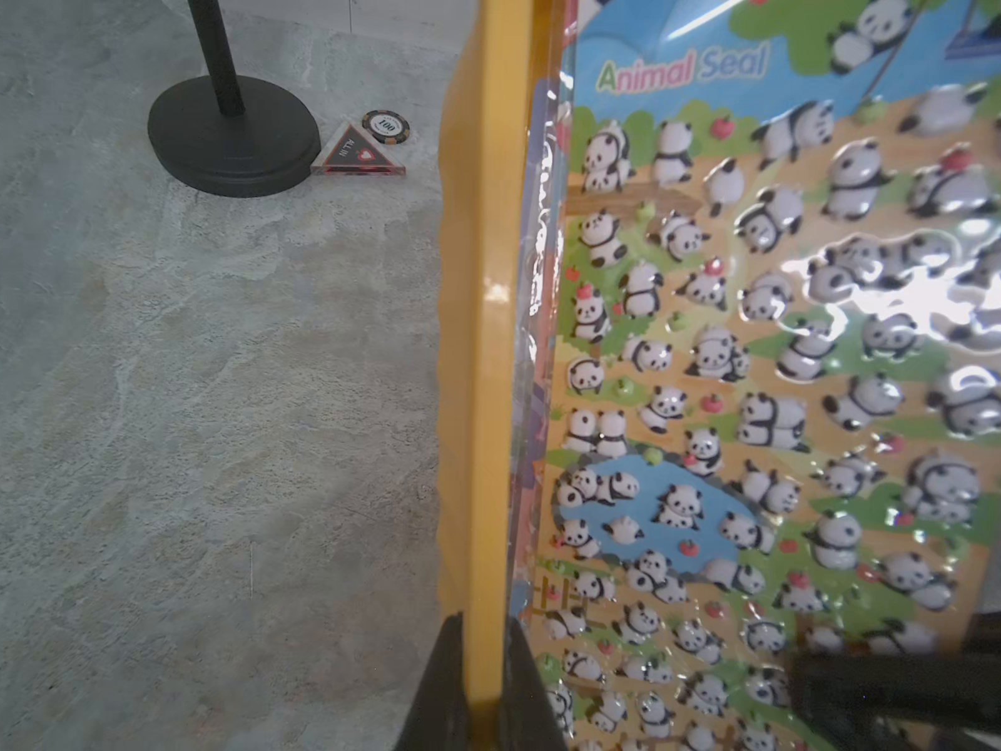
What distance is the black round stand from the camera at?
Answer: Close to 285 millimeters.
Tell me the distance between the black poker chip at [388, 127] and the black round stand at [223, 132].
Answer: roughly 119 millimeters
